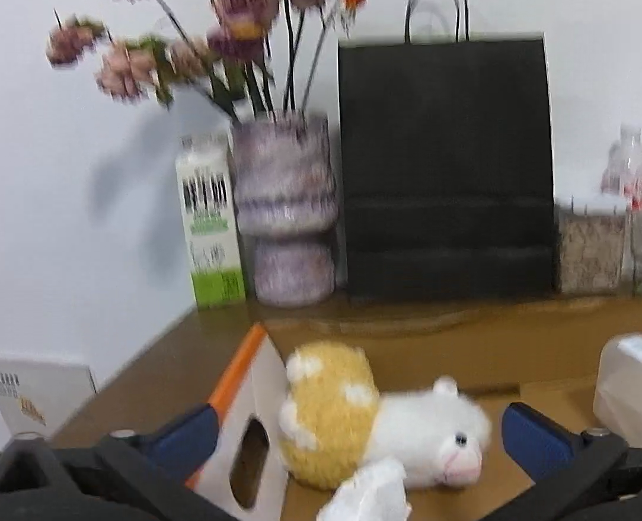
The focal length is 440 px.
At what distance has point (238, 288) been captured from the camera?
0.611 metres

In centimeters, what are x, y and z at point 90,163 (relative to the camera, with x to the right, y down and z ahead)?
(-41.9, -18.2, 71.6)

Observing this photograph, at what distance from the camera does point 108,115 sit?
27.07 inches

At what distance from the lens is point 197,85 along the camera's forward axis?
0.510m

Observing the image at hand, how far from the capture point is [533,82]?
1.469 ft

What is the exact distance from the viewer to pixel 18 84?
707mm

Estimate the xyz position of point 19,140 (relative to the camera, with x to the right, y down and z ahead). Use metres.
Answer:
(-0.627, -0.259, 0.737)

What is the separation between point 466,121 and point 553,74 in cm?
20.3

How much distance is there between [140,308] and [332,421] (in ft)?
2.097

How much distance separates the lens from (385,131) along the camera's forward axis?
1.671 ft

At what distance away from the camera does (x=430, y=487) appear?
0.217m

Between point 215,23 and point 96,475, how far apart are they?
0.689 metres

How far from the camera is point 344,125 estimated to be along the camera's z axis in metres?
0.516

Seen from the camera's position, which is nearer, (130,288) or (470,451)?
(470,451)

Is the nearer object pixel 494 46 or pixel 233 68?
pixel 494 46

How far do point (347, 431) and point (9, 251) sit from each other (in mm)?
925

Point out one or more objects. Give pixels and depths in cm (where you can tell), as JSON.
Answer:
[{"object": "plush", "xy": [383, 428], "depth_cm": 22.2}, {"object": "tissue", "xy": [366, 502]}]

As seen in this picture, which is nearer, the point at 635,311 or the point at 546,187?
the point at 635,311
